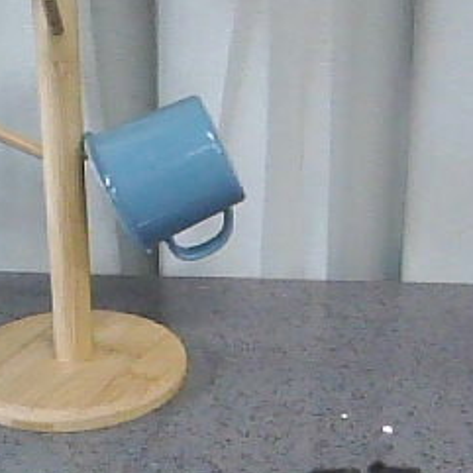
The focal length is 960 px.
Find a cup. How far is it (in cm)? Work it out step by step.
Location: (163, 169)
Edge pixels: (116, 209), (227, 159)
Size in the image = sqrt((227 - 116)^2 + (209 - 159)^2) = 122 px
Physical size ≈ 6.5 cm
Distance = focal length * physical size / size in the image = 960 * 6.5 / 122 = 51.1 cm
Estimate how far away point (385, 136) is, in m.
0.716
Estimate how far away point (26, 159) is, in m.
0.680
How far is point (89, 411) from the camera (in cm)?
53.3
